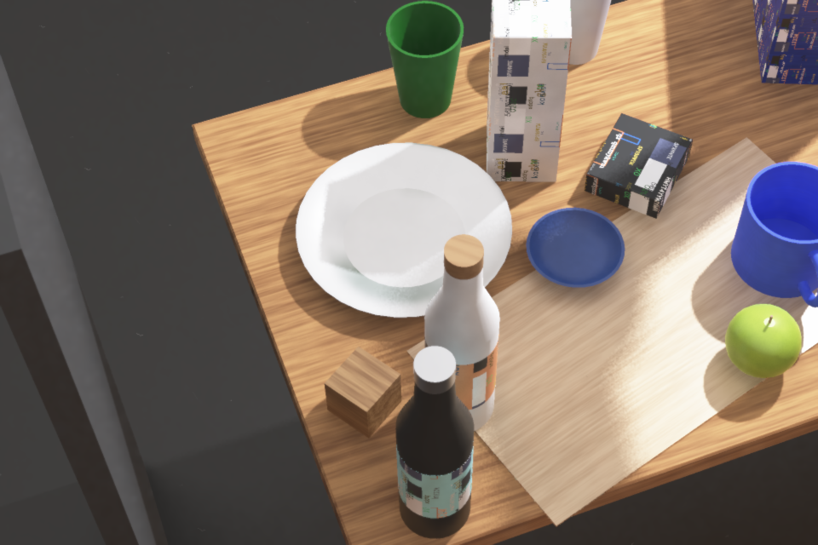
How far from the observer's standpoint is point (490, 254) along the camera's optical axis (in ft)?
4.513

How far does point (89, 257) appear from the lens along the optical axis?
2.187 meters

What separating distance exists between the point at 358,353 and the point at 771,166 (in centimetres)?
40.9

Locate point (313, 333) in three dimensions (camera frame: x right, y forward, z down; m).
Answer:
(-0.086, 1.347, 0.055)

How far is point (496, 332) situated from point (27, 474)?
1016mm

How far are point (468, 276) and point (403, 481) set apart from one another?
0.590 feet

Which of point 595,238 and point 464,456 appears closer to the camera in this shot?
point 464,456

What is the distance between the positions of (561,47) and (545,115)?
0.091 meters

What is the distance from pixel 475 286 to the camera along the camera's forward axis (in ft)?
3.707

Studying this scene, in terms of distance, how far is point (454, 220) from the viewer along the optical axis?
1412mm

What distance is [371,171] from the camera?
1.436m

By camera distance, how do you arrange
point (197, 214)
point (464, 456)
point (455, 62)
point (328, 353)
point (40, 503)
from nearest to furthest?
point (464, 456)
point (328, 353)
point (455, 62)
point (40, 503)
point (197, 214)

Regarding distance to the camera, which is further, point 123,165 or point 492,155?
point 123,165

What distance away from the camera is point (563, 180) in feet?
4.733

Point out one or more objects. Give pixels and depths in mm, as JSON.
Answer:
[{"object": "bowl", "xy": [575, 247], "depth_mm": 1389}]

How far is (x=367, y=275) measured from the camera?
137.8cm

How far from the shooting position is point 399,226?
1.409 meters

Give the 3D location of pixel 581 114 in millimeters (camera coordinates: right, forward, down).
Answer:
(173, 1489, -158)
